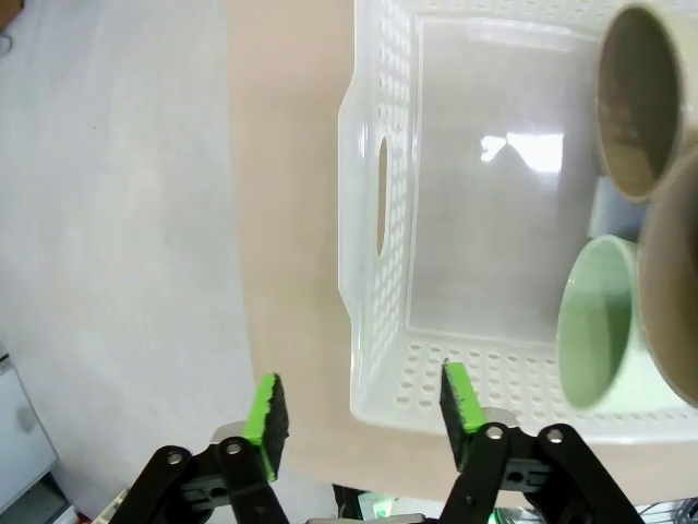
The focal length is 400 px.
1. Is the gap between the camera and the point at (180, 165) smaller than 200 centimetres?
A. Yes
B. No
A. Yes
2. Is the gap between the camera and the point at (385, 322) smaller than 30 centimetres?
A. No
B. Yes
B. Yes
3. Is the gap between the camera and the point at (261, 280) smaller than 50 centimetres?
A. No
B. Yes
B. Yes
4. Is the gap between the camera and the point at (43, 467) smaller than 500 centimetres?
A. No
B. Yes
B. Yes
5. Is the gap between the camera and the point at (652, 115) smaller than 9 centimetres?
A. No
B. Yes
A. No
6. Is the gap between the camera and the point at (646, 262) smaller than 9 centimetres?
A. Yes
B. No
B. No
